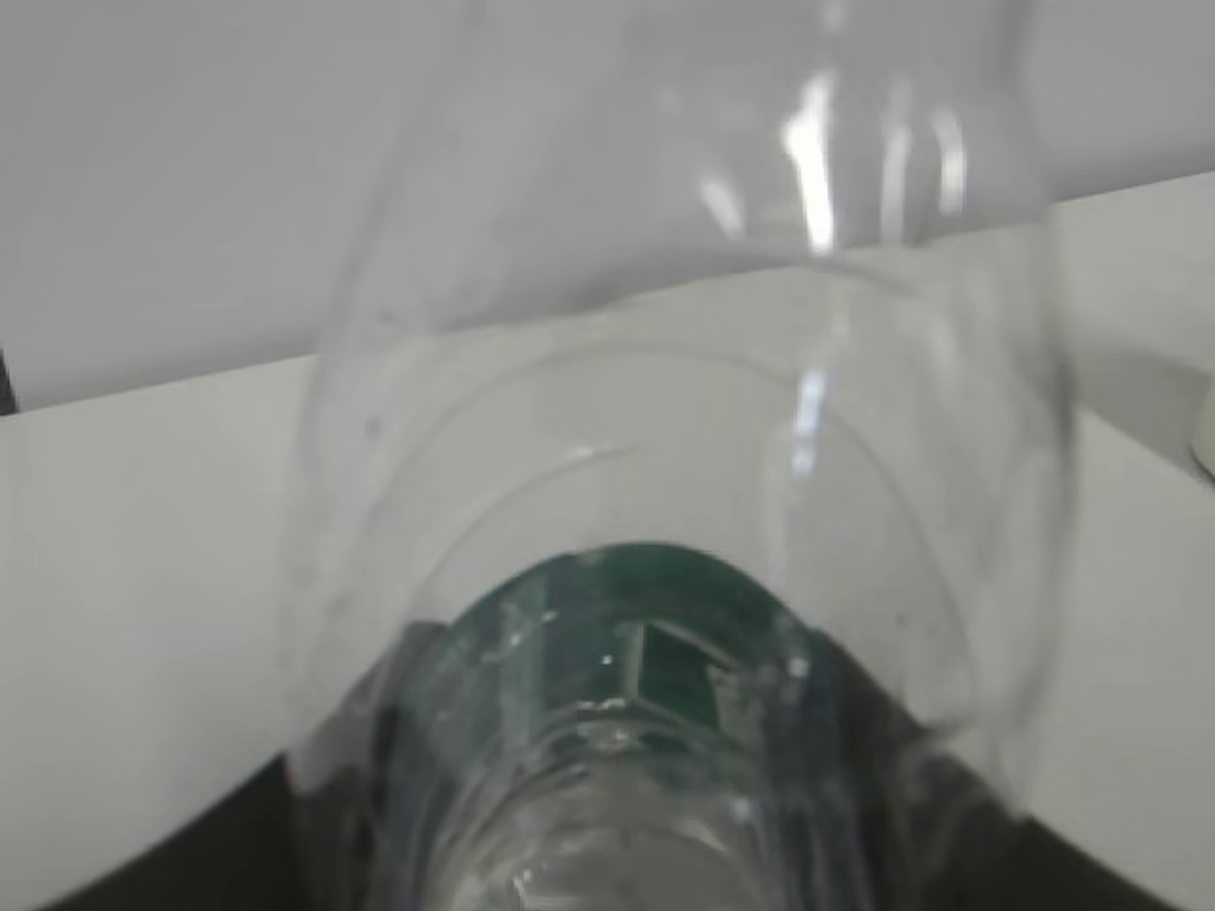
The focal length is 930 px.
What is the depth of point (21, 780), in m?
0.159
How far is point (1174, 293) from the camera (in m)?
0.388
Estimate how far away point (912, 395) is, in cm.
29.5
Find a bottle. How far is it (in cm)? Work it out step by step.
Position in the image: (652, 407)
Edges: (300, 455), (1067, 455)
Span in the image = 1067 - 300 = 767 px
True span ~ 21.5 cm
Depth = focal length * true span / span in the image = 930 * 21.5 / 767 = 26.1 cm
